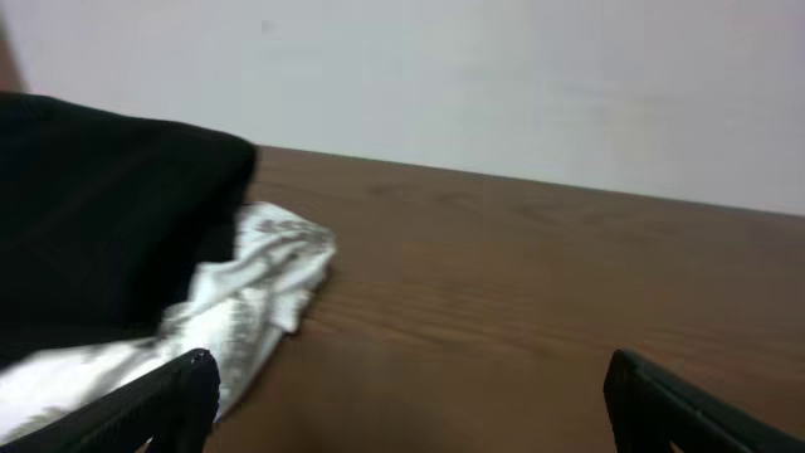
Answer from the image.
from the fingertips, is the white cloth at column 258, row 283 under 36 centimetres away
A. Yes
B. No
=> A
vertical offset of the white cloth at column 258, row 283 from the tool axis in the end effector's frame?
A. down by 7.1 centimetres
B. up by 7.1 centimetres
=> A
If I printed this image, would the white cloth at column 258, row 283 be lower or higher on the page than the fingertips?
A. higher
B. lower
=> A
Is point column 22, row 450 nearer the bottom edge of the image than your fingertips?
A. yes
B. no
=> A
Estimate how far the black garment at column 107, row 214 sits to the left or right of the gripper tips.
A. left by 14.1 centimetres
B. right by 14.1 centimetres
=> A
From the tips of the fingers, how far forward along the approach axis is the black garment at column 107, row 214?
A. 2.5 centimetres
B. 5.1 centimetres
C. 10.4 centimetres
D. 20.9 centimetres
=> C
